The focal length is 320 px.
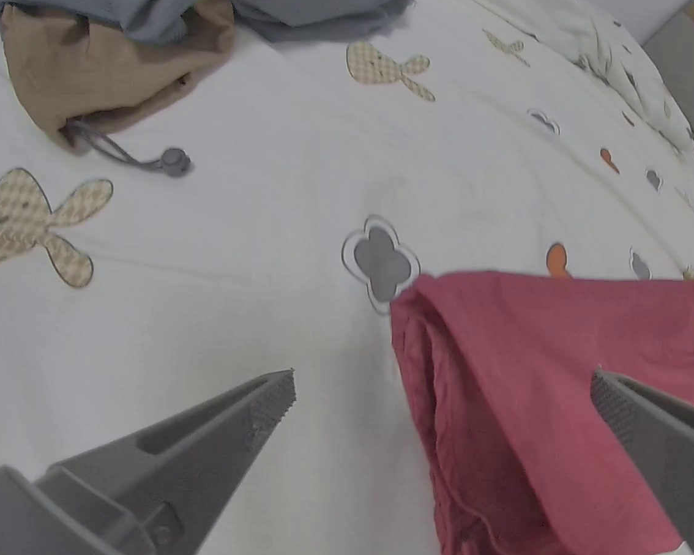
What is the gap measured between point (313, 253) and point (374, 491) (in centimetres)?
10.6

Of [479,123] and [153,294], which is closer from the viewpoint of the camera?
[153,294]

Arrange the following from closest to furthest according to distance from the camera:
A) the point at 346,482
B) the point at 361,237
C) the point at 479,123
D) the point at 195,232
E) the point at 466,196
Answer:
the point at 346,482 < the point at 195,232 < the point at 361,237 < the point at 466,196 < the point at 479,123

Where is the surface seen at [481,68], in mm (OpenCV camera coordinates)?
(136, -224, 272)

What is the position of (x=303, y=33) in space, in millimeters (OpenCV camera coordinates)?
(-43, -180, 202)

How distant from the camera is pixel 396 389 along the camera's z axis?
5.49 inches

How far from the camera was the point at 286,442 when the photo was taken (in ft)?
0.400

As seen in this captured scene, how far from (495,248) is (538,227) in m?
0.053

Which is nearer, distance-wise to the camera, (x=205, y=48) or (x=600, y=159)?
(x=205, y=48)

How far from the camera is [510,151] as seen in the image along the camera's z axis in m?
0.229

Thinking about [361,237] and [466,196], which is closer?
[361,237]

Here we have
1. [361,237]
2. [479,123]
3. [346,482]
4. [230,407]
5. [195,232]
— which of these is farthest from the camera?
[479,123]

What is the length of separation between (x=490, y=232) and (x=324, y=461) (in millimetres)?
159

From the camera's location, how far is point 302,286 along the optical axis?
0.479 ft

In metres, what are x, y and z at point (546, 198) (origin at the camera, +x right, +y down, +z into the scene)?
(0.162, -0.062, 0.221)

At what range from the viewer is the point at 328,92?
0.194 metres

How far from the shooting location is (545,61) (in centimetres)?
36.1

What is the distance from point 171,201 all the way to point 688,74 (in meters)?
1.607

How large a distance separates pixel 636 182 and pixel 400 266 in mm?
408

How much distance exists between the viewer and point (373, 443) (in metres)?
0.129

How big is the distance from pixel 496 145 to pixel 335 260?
0.579 feet

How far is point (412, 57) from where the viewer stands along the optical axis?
241mm

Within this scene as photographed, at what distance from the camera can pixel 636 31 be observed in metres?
0.688
